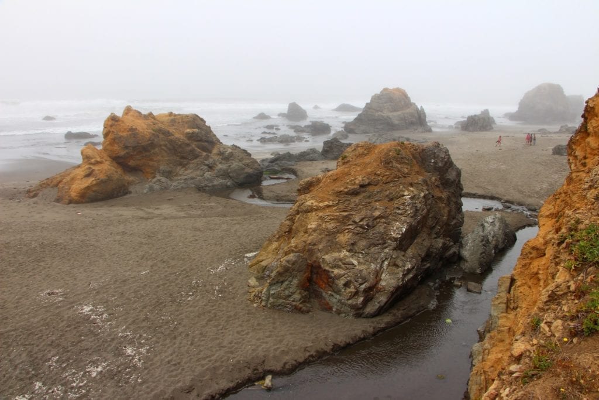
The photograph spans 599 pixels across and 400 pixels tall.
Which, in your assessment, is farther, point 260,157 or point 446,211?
point 260,157

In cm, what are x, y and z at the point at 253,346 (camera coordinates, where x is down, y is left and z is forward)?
(417, 130, 1133)

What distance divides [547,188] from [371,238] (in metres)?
17.9

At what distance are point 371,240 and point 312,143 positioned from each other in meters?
41.5

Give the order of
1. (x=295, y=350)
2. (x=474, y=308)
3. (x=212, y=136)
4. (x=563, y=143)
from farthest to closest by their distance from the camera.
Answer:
(x=563, y=143) → (x=212, y=136) → (x=474, y=308) → (x=295, y=350)

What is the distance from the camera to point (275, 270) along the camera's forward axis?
13.3 m

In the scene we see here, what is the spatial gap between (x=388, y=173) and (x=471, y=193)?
43.8ft

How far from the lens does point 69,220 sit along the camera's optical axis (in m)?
20.5

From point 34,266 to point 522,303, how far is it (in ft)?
53.7

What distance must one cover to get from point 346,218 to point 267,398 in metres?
6.26

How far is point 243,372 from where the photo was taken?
1056 centimetres

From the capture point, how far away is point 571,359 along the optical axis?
615 centimetres

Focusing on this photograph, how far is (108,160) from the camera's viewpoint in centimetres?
2708

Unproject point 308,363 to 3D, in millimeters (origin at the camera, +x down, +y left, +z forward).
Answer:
(4531, -252, 11070)

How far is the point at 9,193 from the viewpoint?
26.8 meters

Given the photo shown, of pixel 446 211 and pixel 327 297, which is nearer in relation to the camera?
pixel 327 297

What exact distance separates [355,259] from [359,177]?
3.26 meters

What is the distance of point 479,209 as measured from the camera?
76.2ft

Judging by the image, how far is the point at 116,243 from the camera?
17.5 meters

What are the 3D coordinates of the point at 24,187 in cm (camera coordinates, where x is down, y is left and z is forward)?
(-88, 1965, 2853)

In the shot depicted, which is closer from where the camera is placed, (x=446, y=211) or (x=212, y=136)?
(x=446, y=211)

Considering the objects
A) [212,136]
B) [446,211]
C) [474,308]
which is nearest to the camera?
[474,308]

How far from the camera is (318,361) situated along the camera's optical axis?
36.6 feet
